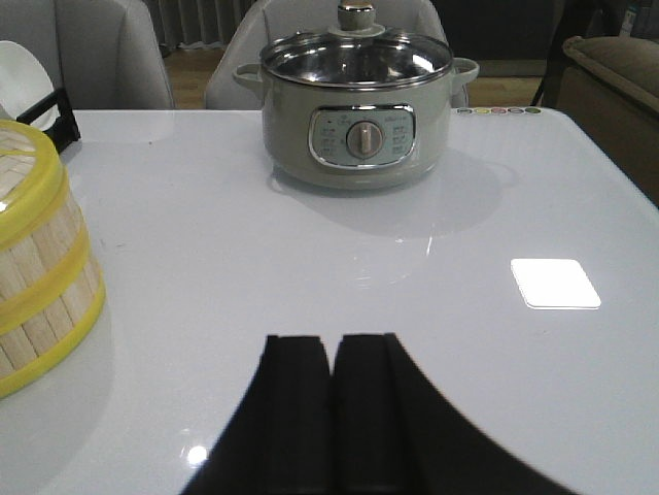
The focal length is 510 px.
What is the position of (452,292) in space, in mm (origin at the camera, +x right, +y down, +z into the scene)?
(118, 53, 475)

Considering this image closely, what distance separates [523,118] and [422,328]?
20.96 inches

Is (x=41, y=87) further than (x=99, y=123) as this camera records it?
No

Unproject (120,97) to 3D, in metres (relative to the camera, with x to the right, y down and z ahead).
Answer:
(-0.385, -0.259, 0.959)

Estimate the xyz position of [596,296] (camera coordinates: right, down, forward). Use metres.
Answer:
(0.250, 0.056, 0.474)

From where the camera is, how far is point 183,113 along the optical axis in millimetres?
859

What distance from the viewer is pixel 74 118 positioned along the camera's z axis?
30.26 inches

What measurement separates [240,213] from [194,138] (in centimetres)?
23.9

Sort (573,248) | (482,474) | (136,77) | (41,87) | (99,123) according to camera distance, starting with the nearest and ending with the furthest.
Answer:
(482,474) < (573,248) < (41,87) < (99,123) < (136,77)

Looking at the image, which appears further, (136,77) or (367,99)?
(136,77)

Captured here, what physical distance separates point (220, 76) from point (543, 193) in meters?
0.600

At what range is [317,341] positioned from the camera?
0.366 ft

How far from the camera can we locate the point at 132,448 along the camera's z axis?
1.163 feet

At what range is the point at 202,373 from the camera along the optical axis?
40.7 centimetres

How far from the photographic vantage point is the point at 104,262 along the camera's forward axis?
529 millimetres

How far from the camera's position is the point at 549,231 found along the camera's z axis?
0.563m

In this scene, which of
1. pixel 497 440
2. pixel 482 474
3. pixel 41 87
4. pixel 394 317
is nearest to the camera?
pixel 482 474

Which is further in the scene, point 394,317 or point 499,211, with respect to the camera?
point 499,211

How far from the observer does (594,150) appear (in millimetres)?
732

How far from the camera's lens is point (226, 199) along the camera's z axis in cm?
63.0

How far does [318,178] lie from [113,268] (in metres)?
0.247

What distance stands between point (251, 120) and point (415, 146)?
34.4 centimetres

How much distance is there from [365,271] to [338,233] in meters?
0.075
